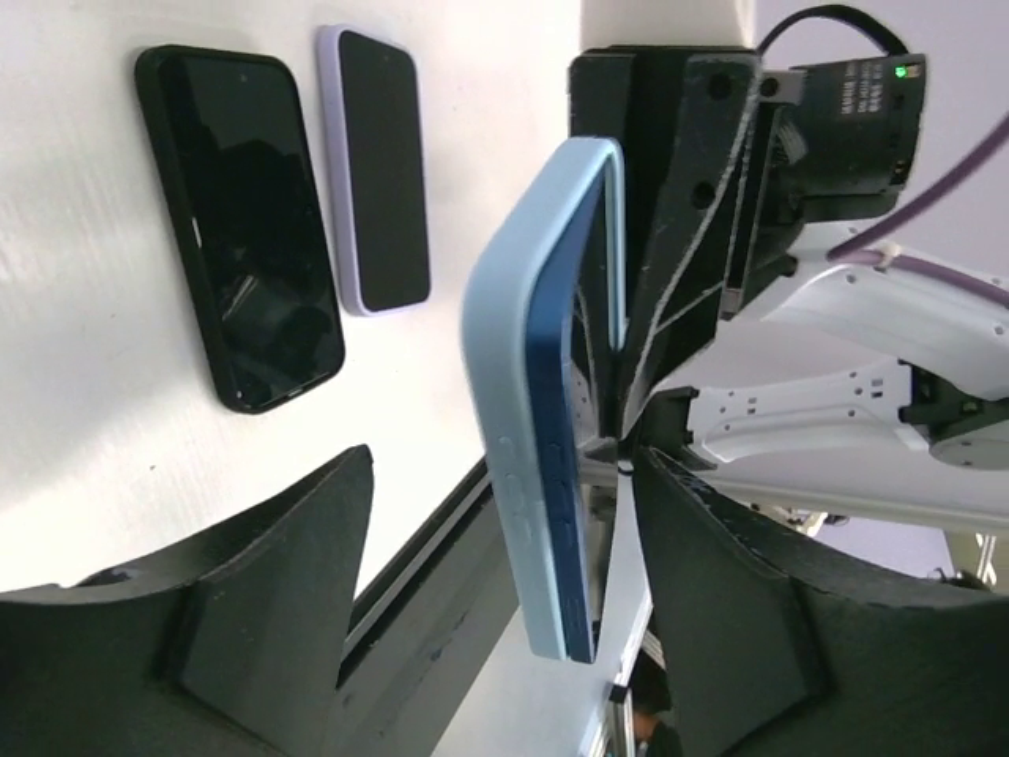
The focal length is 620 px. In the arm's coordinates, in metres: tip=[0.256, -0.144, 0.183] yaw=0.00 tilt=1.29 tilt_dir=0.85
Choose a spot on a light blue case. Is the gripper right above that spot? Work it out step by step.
Light blue case: at (506, 272)
Where the gripper would land: (72, 422)
Error right in the image: about -0.036 m, after correcting for the viewing angle (in raw pixels, the point is right of the landing spot)
Error up in the image: about 0.040 m
Image right, in the arm's axes = (cos(yaw), sin(yaw)) = (cos(0.00), sin(0.00)) = (1.000, 0.000)
Image up, in the arm's axes = (-sin(yaw), cos(yaw)) = (0.000, 1.000)
Move = error right * image right + error up * image up = -0.036 * (1.000, 0.000) + 0.040 * (0.000, 1.000) = (-0.036, 0.040) m
Target = tip + move = (0.256, -0.144) + (-0.036, 0.040) = (0.220, -0.104) m
Length of the move = sqrt((-0.036)^2 + 0.040^2) = 0.054 m
Lined up (within 0.02 m)? 0.054 >= 0.02, so no
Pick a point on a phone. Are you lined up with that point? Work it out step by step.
Phone: at (223, 111)
Where the gripper would land: (72, 422)
Error right in the image: about 0.055 m
Error up in the image: about 0.121 m
Image right, in the arm's axes = (cos(yaw), sin(yaw)) = (cos(0.00), sin(0.00)) = (1.000, 0.000)
Image up, in the arm's axes = (-sin(yaw), cos(yaw)) = (0.000, 1.000)
Move = error right * image right + error up * image up = 0.055 * (1.000, 0.000) + 0.121 * (0.000, 1.000) = (0.055, 0.121) m
Target = tip + move = (0.256, -0.144) + (0.055, 0.121) = (0.311, -0.023) m
Length of the move = sqrt(0.055^2 + 0.121^2) = 0.133 m
Lined up (within 0.02 m)? 0.133 >= 0.02, so no
